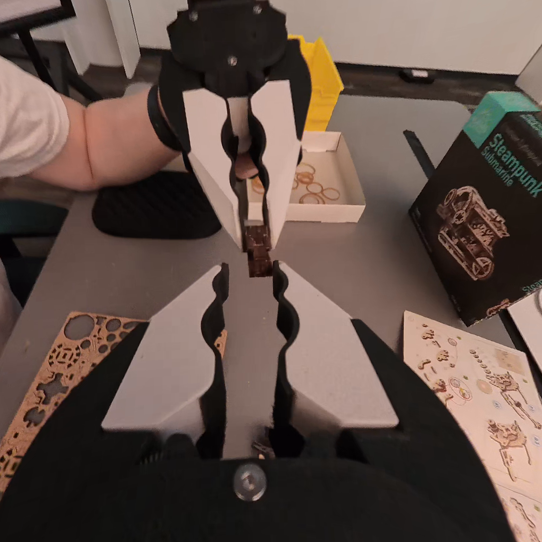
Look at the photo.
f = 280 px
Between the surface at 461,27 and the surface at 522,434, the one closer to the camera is the surface at 522,434.
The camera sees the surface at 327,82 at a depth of 51 cm.
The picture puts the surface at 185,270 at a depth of 35 cm.
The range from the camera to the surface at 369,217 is 45 cm.
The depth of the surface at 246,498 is 5 cm.
